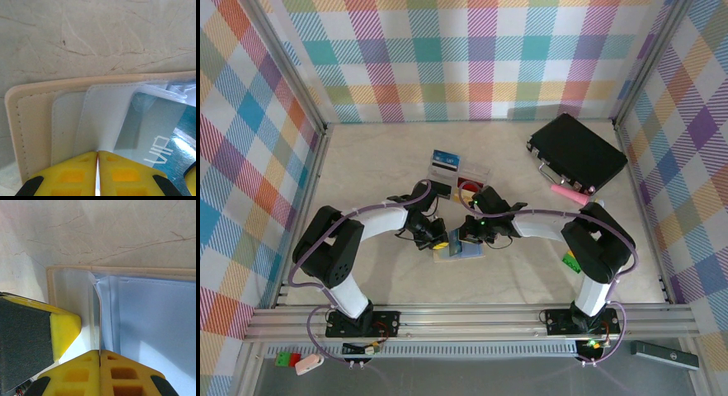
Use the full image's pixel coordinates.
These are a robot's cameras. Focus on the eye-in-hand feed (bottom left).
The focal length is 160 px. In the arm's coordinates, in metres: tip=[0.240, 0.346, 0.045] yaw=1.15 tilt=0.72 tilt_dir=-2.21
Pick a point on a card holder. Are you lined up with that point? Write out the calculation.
Card holder: pixel (172, 322)
Where the gripper would land if it went straight down: (125, 338)
Offset right in the picture ≈ 0.029 m
Offset up in the picture ≈ 0.022 m
Picture right, in the arm's axes = (cos(yaw), sin(yaw)) = (cos(1.15), sin(1.15)) = (0.408, 0.913)
Picture up, in the arm's axes = (-sin(yaw), cos(yaw)) = (-0.913, 0.408)
Move = offset right × picture right + offset up × picture up = 0.029 × (0.408, 0.913) + 0.022 × (-0.913, 0.408) = (-0.008, 0.035) m
Target = tip + move = (0.240, 0.346) + (-0.008, 0.035) = (0.232, 0.381) m
Distance to move = √((-0.008)² + 0.035²) = 0.036 m
Lined up (within 0.02 m)? 0.036 ≥ 0.02, so no
